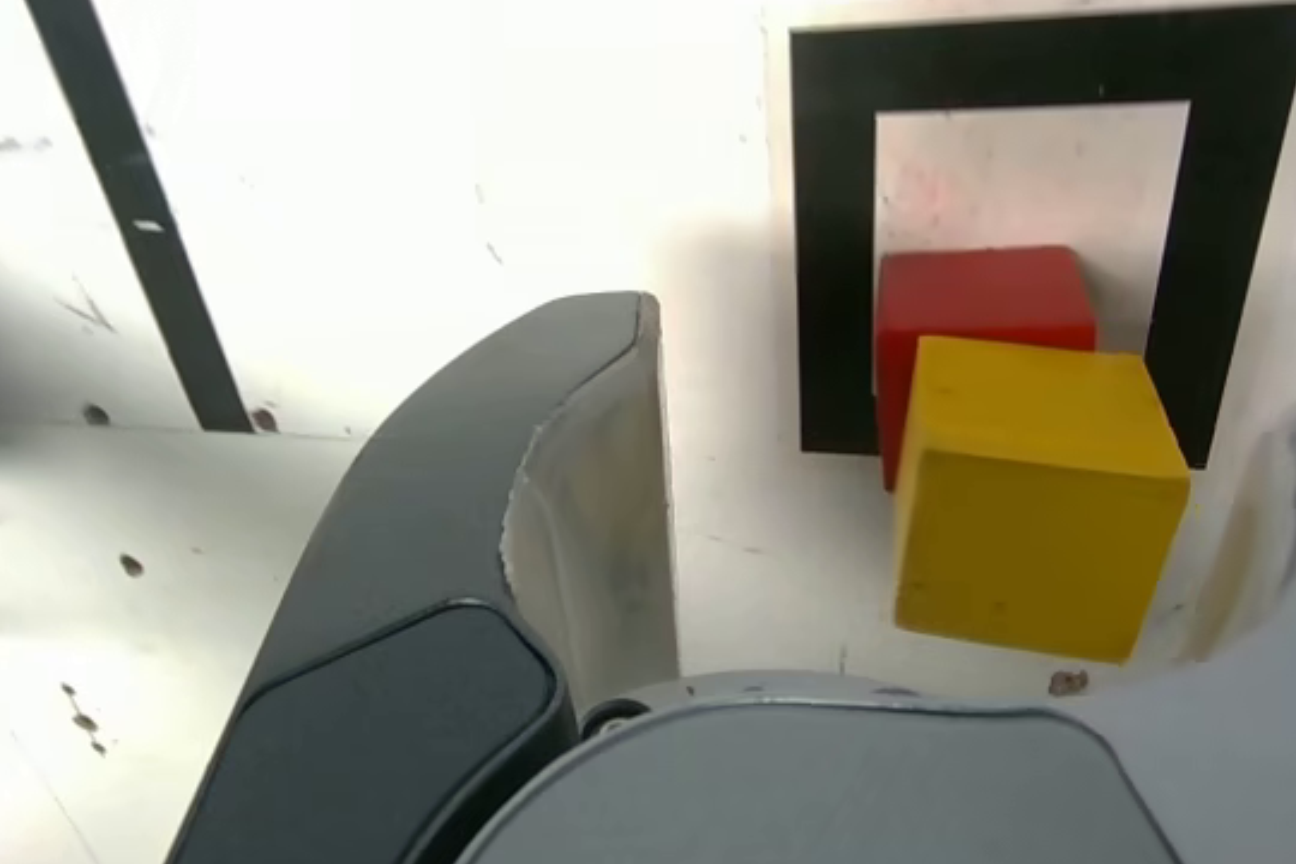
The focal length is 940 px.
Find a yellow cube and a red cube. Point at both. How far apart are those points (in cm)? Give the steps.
Yellow cube: at (1040, 495), depth ≈ 15.0 cm
Red cube: at (985, 298), depth ≈ 18.9 cm
Offset in the image plane ≈ 3.6 cm
Depth offset = 18.9 − 15.0 = 3.9 cm
Straight-line distance = √(offset in the image plane² + depth offset²) = √(3.6² + 3.9²) = 5.3 cm
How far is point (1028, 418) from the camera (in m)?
0.157
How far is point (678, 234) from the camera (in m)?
0.226
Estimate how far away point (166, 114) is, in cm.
24.1
